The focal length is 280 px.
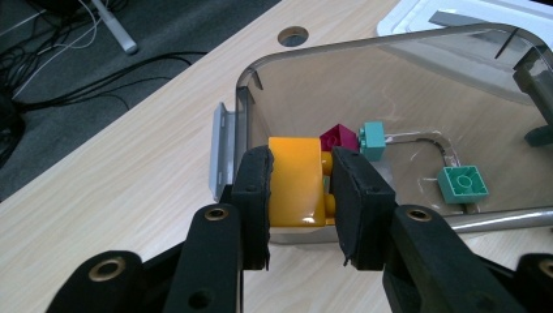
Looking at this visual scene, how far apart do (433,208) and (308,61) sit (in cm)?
19.5

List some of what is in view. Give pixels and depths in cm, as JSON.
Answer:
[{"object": "green block", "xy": [462, 183], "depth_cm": 28.1}, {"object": "yellow-orange block", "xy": [296, 179], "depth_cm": 10.4}, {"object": "teal block", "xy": [373, 140], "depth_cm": 29.8}, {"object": "magenta block", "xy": [339, 138], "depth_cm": 31.4}]

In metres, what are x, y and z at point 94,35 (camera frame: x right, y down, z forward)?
(-1.035, -0.688, 1.596)

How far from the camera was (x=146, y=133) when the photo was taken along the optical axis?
39.9 cm

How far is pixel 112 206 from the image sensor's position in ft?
1.145

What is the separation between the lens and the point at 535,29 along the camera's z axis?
1.230 ft

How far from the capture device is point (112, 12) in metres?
1.703

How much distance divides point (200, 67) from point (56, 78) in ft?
4.807

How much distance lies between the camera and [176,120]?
0.401 m

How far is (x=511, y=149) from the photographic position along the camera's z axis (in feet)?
1.009

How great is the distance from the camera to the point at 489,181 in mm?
295

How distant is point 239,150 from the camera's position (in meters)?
0.212

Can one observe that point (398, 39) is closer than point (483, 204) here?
Yes

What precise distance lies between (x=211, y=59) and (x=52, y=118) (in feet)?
4.236

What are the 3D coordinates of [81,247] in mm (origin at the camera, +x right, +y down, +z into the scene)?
(-229, 106, 329)

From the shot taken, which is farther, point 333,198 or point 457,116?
point 457,116

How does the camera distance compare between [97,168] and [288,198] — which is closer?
[288,198]

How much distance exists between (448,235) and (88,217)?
39.7 centimetres
